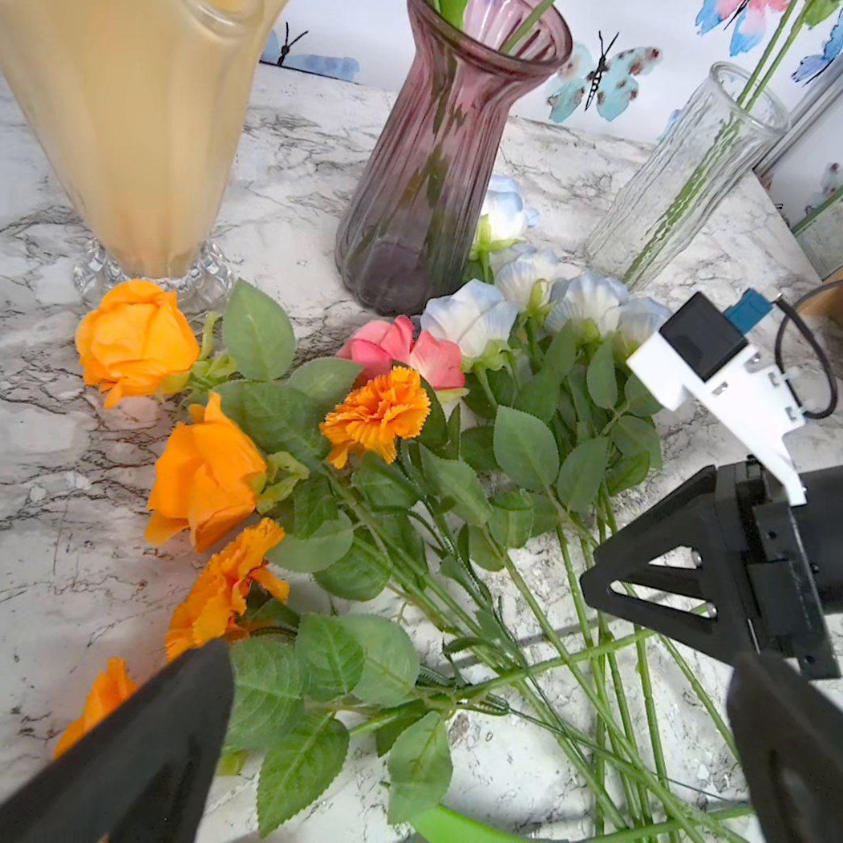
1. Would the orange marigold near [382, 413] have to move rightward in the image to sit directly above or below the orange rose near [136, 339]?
no
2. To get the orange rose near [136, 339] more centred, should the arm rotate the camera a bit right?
no
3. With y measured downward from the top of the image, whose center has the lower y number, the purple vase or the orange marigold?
the purple vase
